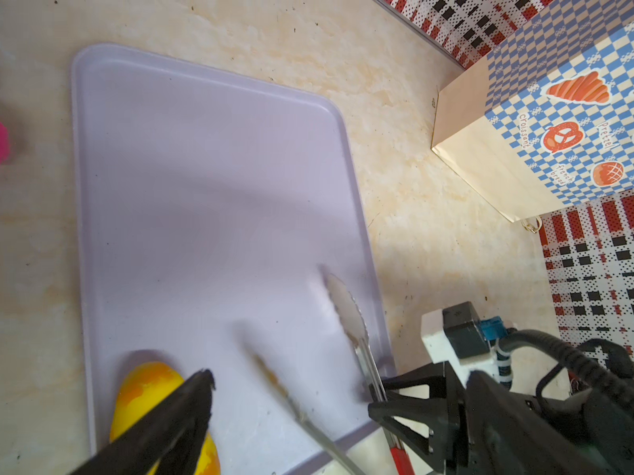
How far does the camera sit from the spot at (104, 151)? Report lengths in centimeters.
23.3 centimeters
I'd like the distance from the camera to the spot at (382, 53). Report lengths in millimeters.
458 millimeters
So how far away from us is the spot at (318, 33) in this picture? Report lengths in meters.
0.389 meters
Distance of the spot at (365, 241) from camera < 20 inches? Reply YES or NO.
YES
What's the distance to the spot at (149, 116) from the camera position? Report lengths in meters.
0.254 meters
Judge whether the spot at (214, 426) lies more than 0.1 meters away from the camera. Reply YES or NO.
YES
